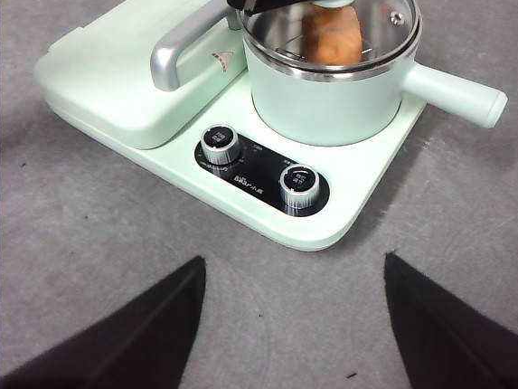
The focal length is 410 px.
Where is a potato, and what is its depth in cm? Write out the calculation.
Position in the image: (332, 37)
Endpoints: (302, 34), (362, 36)
Span in pixels = sqrt((362 - 302)^2 + (36 - 34)^2) = 60 px
Actual span ≈ 5.6 cm
Distance from the camera = focal length * actual span / span in pixels = 410 * 5.6 / 60 = 38.3 cm
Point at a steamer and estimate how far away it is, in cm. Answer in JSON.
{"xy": [326, 91], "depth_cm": 32.6}
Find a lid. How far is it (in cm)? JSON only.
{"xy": [390, 9], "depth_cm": 36.2}
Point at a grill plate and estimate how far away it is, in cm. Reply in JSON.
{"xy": [114, 72], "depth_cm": 39.5}
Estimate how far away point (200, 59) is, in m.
0.397
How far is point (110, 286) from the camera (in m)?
0.360
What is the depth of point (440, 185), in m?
0.417
